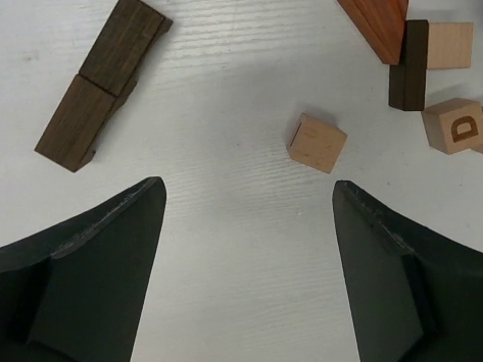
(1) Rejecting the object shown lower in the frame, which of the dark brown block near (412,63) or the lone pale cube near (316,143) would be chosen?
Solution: The dark brown block.
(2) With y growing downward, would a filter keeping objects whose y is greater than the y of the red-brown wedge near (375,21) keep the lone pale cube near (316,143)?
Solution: Yes.
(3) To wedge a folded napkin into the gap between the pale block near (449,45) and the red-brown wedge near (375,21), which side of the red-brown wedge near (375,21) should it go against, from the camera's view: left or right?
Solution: Right.
